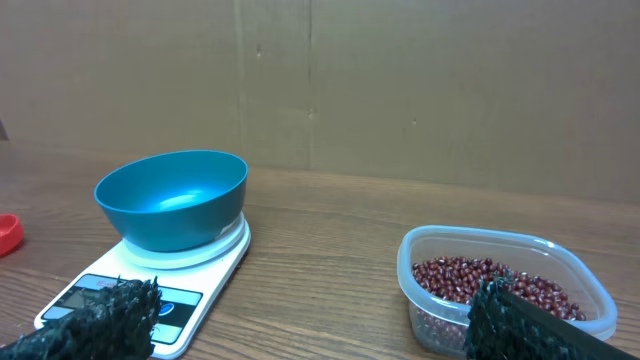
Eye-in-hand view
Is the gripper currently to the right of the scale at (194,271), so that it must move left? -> yes
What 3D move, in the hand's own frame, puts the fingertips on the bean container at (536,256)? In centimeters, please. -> right 21, down 13 and forward 18
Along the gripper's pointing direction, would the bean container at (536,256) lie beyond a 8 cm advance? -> yes
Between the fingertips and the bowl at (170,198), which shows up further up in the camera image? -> the bowl at (170,198)
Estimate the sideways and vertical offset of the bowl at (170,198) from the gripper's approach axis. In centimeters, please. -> left 20 and down 14
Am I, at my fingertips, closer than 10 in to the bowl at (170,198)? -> no
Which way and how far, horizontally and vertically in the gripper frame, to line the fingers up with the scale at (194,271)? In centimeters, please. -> left 13 and down 16
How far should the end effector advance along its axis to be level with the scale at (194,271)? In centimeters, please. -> 20
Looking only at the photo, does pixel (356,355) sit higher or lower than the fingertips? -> lower
